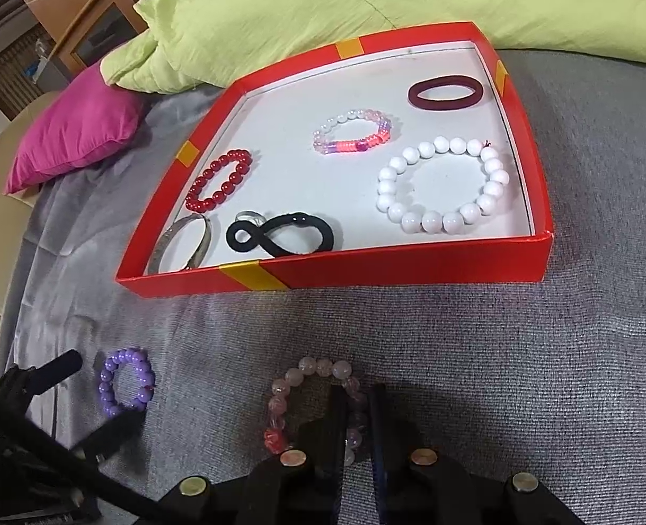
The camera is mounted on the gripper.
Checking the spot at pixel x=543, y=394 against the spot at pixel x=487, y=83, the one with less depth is the spot at pixel x=543, y=394.
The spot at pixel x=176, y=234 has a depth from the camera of 0.243 m.
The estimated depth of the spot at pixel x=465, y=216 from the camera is 0.133 m.
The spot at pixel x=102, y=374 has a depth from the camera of 0.190 m.
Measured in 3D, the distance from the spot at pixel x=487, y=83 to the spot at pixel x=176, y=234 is 0.264 m.
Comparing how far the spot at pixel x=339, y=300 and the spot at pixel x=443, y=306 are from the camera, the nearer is the spot at pixel x=443, y=306.
